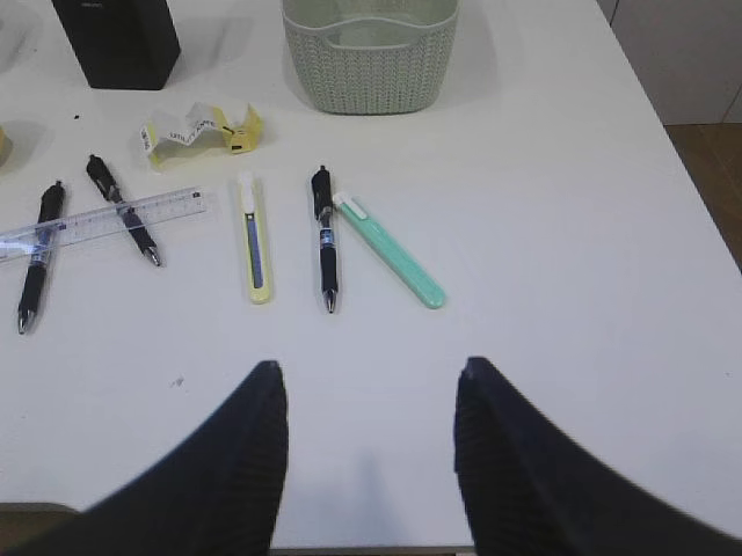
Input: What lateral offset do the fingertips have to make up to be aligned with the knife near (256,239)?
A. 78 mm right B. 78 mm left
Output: B
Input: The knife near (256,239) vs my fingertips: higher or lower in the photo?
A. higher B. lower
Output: A
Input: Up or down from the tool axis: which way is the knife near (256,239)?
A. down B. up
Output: A
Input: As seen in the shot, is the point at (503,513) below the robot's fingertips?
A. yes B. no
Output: A
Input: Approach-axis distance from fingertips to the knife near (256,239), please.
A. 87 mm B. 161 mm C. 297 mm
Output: C
